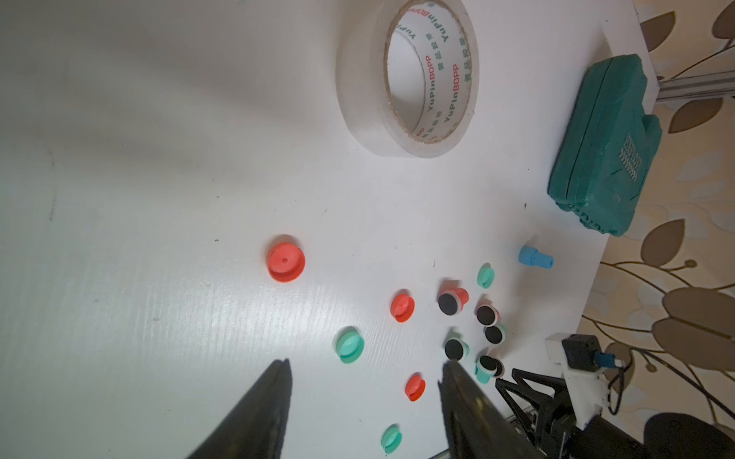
### Sweeping across the image from its left edge, which of the red round cap at pixel (287, 260) or the tape roll would the gripper draw level with first?
the red round cap

### After a horizontal flip of the picture, which one should I tell a viewer is the rightmost, the red round cap at pixel (287, 260) or the tape roll?
the red round cap

